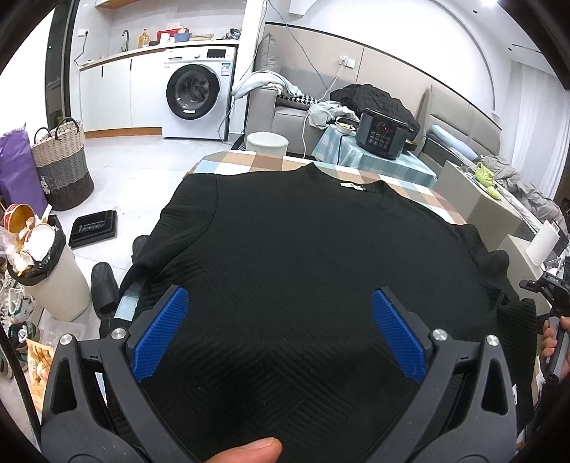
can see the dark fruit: nope
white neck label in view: yep
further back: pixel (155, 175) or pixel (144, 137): pixel (144, 137)
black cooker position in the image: (383, 137)
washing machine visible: yep
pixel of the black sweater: (306, 271)
